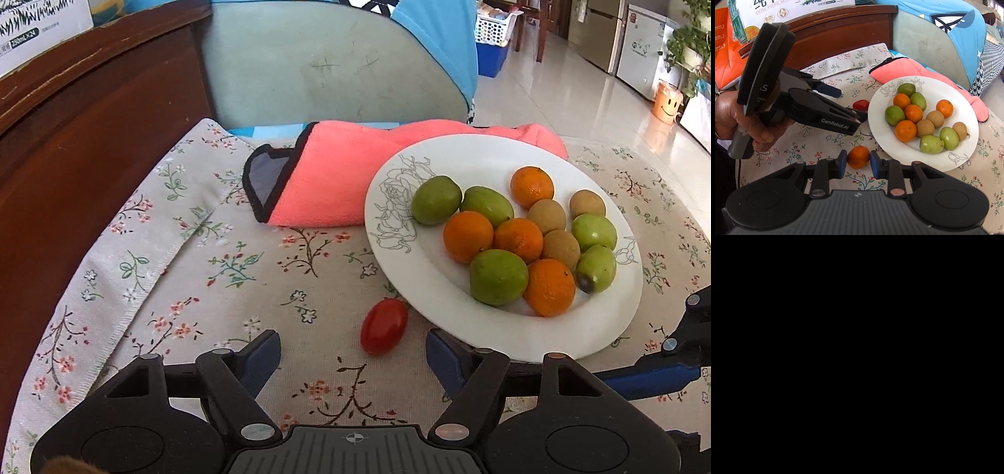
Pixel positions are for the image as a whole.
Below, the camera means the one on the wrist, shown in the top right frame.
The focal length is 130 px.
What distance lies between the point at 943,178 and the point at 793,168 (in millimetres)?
93

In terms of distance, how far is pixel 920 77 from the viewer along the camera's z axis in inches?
10.11

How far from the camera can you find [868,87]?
29.0 cm

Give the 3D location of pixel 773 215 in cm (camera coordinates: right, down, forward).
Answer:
(-3.3, 3.7, 3.6)

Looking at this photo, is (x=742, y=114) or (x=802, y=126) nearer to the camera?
(x=742, y=114)

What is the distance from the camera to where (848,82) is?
1.028ft

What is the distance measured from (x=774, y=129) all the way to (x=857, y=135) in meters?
0.123

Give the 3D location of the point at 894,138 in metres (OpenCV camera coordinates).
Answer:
(0.054, 0.025, 0.189)

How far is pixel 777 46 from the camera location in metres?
0.076

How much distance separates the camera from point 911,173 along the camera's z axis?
84mm

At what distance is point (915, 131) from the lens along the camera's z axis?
17.4 centimetres

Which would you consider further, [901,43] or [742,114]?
[901,43]

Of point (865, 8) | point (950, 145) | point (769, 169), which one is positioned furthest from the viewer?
point (865, 8)

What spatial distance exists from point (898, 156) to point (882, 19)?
0.421 m

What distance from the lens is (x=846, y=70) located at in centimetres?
36.0

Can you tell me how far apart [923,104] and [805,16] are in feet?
1.228

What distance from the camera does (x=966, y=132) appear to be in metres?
0.154

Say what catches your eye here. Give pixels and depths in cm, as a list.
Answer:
- pink cloth mitt (905, 70): 28.2 cm
- red cherry tomato (861, 104): 23.3 cm
- white plate (877, 116): 21.6 cm
